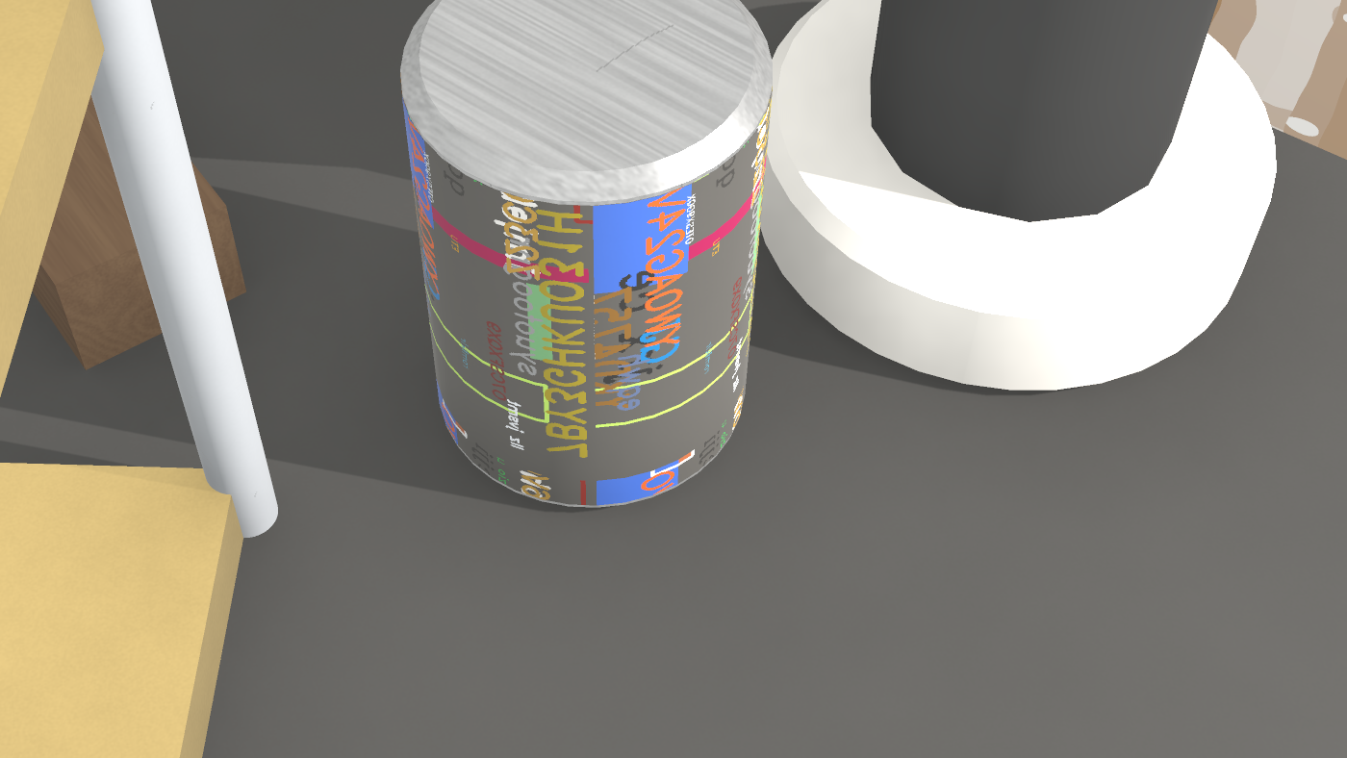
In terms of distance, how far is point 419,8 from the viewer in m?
0.541

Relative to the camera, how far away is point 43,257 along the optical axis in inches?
17.22

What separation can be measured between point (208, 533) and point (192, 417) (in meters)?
0.029

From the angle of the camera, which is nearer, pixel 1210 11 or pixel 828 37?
pixel 1210 11

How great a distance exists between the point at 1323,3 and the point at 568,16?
0.381 metres

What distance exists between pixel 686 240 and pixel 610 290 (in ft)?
0.059

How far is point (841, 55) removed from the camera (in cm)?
48.2

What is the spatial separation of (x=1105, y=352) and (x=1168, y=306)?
18 mm

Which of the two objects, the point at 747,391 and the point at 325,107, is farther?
the point at 325,107

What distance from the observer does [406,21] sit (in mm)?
538

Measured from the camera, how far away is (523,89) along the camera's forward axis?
0.363m

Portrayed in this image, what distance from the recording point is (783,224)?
18.32 inches

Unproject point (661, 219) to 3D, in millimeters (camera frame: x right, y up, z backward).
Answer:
(-2, 30, -360)

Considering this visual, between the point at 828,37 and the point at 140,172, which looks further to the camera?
the point at 828,37

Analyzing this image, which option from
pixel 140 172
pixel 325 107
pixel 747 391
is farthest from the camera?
pixel 325 107

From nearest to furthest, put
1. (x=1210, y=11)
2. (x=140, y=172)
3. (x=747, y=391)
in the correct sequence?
(x=140, y=172) → (x=1210, y=11) → (x=747, y=391)

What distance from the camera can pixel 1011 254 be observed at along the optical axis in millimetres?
441

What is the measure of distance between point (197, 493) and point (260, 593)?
0.087ft

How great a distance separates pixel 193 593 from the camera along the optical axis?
0.399 m

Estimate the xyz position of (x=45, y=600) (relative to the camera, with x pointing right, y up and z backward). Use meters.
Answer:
(-0.133, -0.047, -0.397)

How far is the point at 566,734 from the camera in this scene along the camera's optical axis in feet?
1.314

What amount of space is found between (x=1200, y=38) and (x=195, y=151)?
26.0 centimetres

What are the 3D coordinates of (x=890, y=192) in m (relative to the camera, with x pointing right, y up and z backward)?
(0.052, 0.045, -0.453)
